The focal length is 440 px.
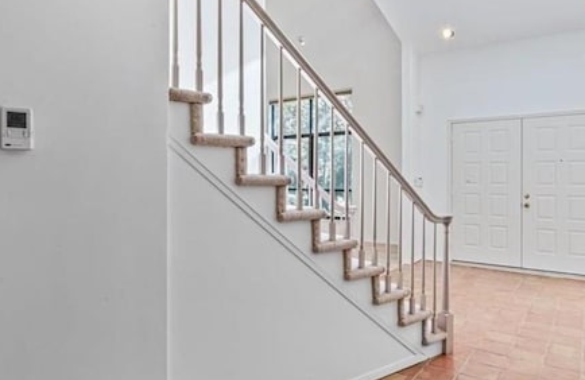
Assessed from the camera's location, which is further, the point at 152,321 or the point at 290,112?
the point at 290,112

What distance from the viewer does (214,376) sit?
211 cm

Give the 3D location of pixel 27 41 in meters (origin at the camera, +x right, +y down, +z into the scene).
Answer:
(-0.94, -0.53, 1.63)

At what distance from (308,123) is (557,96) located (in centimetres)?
397

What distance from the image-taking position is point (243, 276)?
7.09ft

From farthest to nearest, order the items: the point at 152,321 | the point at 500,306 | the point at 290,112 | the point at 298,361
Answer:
the point at 290,112 > the point at 500,306 > the point at 298,361 > the point at 152,321

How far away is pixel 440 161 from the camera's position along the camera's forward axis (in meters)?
6.11

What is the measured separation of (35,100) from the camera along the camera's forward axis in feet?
5.42

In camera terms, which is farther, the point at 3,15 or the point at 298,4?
the point at 298,4

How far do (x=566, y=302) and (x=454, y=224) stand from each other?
193cm

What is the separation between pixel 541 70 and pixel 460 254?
8.42 feet

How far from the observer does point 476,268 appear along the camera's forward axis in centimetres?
578

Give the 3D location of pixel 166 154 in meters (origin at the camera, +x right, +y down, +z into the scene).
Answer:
(-0.54, -0.15, 1.93)

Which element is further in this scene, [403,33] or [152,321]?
[403,33]

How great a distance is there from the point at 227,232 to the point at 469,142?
4.70 metres

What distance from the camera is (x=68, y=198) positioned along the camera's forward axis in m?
1.73

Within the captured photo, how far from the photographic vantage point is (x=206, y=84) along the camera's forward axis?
3685 mm

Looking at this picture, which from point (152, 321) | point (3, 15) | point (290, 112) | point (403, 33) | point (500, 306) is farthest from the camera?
point (290, 112)

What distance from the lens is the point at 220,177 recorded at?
207 centimetres

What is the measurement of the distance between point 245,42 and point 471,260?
408 cm

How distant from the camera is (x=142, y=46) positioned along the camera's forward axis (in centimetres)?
187

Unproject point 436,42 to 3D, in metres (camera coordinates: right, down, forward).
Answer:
(1.96, -2.01, 5.91)

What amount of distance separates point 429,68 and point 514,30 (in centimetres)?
119
